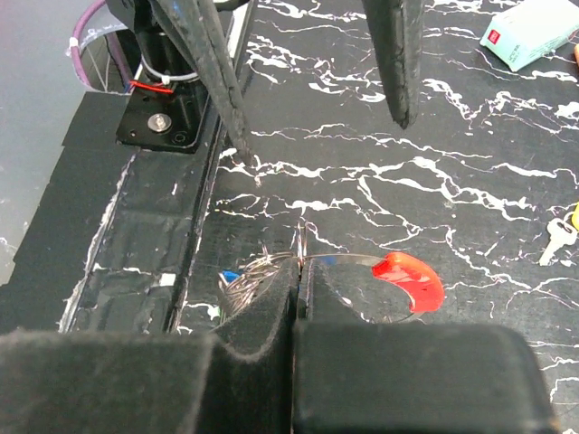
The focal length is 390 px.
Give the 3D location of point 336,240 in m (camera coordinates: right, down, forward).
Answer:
(0.038, 0.019, 0.316)

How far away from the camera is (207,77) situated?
117mm

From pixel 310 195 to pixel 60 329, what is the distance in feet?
0.675

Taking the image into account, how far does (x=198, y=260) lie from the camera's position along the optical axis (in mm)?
305

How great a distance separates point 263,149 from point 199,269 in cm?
12.3

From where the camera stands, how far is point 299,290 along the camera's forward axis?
0.353ft

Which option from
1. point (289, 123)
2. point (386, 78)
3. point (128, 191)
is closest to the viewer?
point (386, 78)

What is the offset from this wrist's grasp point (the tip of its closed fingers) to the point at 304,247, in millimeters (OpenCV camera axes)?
(7, 5, 162)

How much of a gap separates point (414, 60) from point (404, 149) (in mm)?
253

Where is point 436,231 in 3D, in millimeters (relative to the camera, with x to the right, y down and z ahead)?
(124, 12, 321)

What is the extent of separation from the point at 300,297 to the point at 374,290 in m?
0.206

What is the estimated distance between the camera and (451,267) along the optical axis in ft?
1.005

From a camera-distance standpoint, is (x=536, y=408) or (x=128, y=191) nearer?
(x=536, y=408)

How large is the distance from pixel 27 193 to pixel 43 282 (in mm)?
82

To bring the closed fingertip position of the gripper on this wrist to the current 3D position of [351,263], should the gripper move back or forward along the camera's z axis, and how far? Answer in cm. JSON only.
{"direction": "forward", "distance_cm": 15.5}

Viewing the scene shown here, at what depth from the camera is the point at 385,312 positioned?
0.946ft

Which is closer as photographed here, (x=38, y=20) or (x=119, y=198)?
(x=119, y=198)

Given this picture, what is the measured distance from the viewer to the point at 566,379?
0.874 feet

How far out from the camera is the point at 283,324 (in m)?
0.083

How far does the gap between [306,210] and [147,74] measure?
200 millimetres

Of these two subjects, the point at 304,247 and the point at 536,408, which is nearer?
the point at 536,408

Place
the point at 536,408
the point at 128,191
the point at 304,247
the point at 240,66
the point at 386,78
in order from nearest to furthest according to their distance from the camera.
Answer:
the point at 536,408 < the point at 386,78 < the point at 304,247 < the point at 128,191 < the point at 240,66

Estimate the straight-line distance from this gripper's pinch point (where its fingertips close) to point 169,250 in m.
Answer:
0.189

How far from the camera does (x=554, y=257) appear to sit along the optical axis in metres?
0.312

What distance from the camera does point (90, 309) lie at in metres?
0.287

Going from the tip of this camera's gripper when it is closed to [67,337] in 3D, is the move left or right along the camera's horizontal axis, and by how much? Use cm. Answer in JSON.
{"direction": "left", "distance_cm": 2.4}

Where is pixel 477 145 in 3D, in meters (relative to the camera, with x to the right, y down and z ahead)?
(0.183, -0.070, 0.367)
